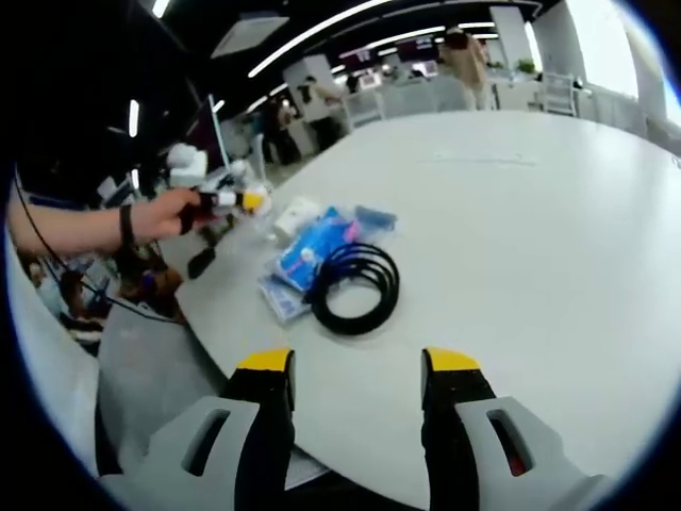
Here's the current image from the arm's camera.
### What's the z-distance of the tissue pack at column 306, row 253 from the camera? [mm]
314 millimetres.

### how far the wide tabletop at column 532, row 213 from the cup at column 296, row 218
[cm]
38.7 centimetres.

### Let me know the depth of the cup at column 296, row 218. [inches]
15.1 inches.

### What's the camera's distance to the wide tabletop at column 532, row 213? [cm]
25.1 centimetres.

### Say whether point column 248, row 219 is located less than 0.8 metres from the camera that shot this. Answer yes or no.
Yes.

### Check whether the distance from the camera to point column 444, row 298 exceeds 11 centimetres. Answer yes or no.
Yes.

